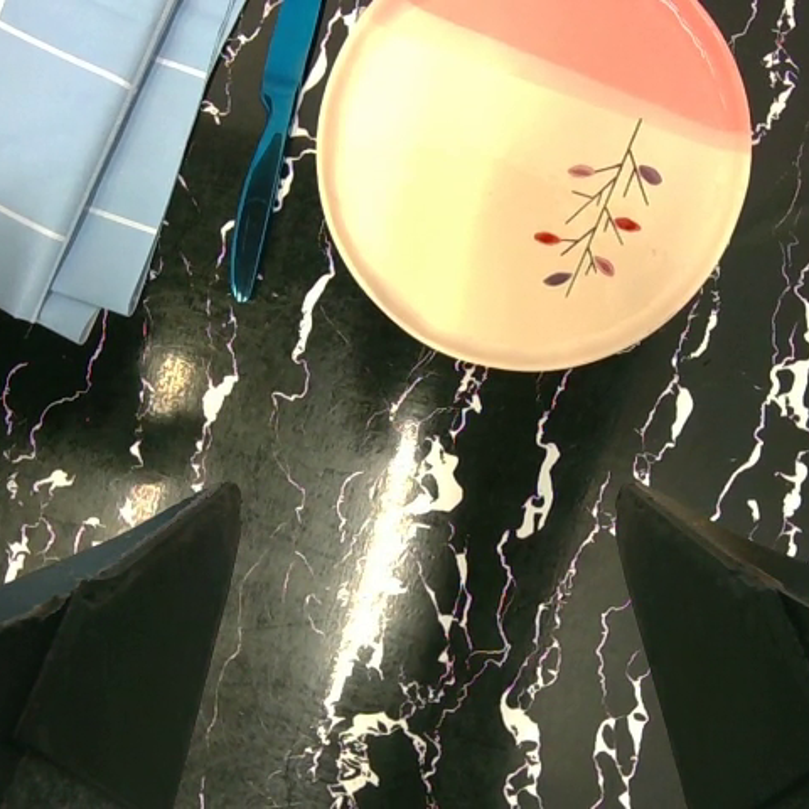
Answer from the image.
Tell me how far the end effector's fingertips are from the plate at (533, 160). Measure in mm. About 233 mm from the plate at (533, 160).
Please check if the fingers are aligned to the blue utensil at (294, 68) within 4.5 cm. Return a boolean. False
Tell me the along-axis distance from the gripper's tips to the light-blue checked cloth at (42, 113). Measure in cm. 24.4 cm more.
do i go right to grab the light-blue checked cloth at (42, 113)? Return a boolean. False
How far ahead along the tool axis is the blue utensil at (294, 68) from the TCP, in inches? 10.4 in along the approach axis.
